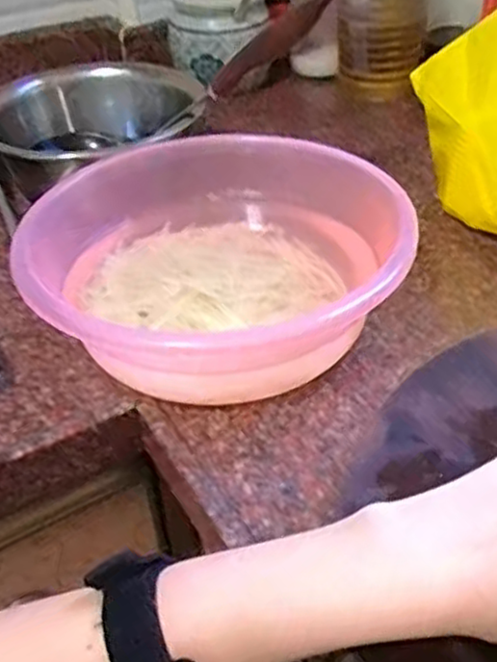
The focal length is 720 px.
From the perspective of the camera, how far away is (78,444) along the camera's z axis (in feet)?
1.417

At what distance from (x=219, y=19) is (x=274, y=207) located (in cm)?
31.8

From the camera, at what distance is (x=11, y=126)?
2.184ft

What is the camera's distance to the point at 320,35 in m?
0.857

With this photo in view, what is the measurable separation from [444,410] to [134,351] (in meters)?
0.159

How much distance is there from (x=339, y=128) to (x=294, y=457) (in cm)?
43.6

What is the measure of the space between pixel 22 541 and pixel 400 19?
0.614 meters

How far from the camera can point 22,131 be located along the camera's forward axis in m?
0.680

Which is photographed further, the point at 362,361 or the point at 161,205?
the point at 161,205

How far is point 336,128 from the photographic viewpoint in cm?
73.4

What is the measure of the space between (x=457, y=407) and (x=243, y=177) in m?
0.274

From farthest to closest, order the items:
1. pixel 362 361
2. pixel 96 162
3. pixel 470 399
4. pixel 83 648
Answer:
pixel 96 162 → pixel 362 361 → pixel 470 399 → pixel 83 648

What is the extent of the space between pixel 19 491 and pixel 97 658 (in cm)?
19.1

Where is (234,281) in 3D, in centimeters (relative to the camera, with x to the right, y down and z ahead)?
(-0.9, -3.3, 47.5)

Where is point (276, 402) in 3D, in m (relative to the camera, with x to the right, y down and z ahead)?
(0.017, 0.043, 0.434)

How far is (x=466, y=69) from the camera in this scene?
0.541 m

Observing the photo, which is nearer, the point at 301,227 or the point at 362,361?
the point at 362,361

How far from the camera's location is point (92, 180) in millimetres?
506

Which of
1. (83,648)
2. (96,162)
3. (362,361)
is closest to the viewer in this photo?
(83,648)

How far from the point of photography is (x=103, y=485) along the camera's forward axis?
1.569ft

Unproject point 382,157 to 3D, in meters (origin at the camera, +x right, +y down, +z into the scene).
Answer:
(0.127, -0.165, 0.682)

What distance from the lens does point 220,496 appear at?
382 millimetres

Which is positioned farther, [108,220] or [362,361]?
[108,220]
